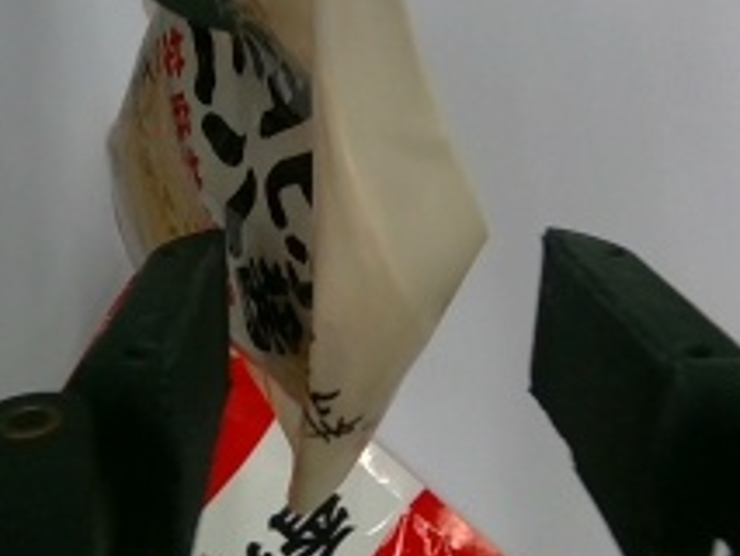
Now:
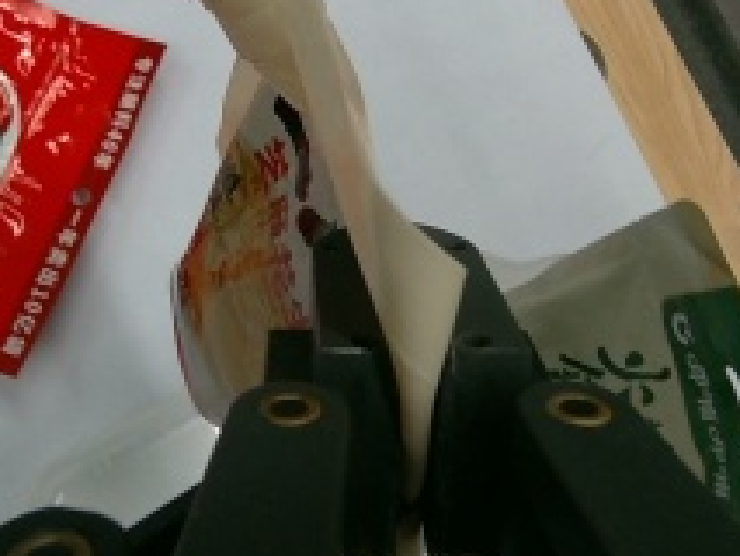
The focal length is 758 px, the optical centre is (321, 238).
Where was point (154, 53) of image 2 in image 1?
out of view
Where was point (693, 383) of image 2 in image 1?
out of view
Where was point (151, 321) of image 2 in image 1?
out of view
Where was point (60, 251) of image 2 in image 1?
out of view
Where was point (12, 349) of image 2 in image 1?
out of view
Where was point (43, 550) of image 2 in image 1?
on the gripper
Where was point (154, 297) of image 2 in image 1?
out of view
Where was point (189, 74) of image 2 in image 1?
out of view
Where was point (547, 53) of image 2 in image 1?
out of view
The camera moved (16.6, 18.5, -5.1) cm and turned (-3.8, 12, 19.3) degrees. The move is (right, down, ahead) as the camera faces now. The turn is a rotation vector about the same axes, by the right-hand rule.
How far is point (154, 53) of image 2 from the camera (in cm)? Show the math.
Same point in image 1: out of view, so can't triangulate
Estimated depth ≈ 33.6 cm
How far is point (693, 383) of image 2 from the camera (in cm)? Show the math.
Same point in image 1: out of view, so can't triangulate
Estimated depth ≈ 25.4 cm
